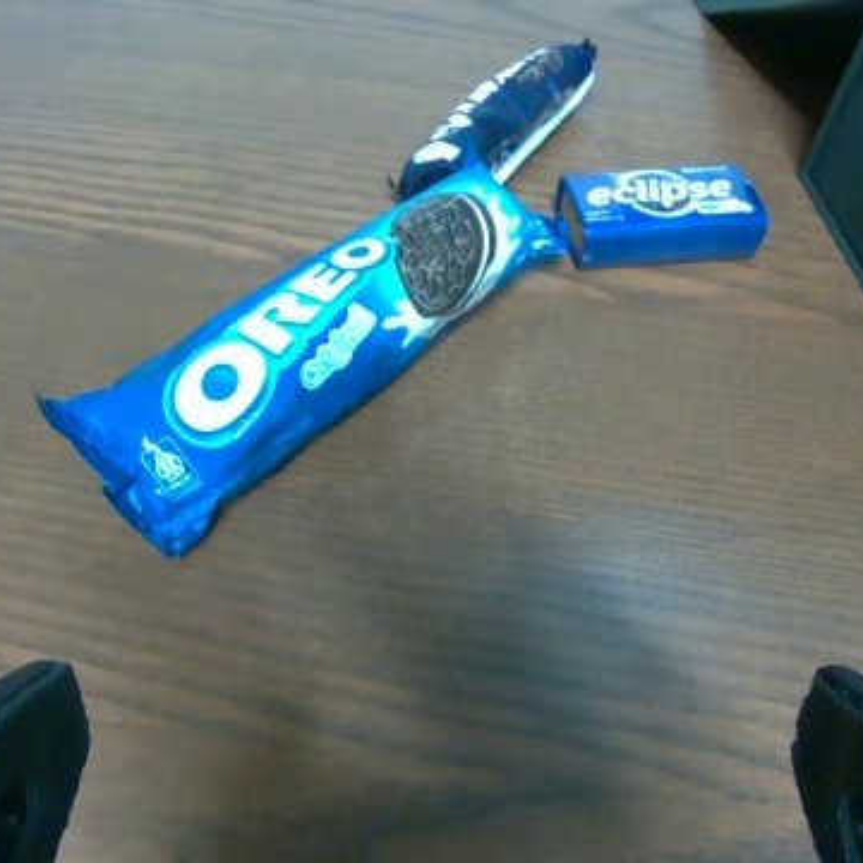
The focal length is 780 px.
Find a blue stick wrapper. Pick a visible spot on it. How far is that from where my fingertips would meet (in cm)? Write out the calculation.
Where the fingertips would meet: at (427, 708), depth ≈ 9.5 cm
Blue stick wrapper: at (202, 420), depth ≈ 21.5 cm
Ahead = object depth - fingertip depth = 21.5 - 9.5 = 12.0 cm
Right of the fingertips ≈ -6.3 cm
Down from the fingertips ≈ -3.7 cm
Straight-line distance = √(ahead² + right² + down²) = √(12.0² + (-6.3)² + (-3.7)²) = 14.0 cm
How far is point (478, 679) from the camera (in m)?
0.210
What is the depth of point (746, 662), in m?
0.216
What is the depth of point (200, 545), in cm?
23.1
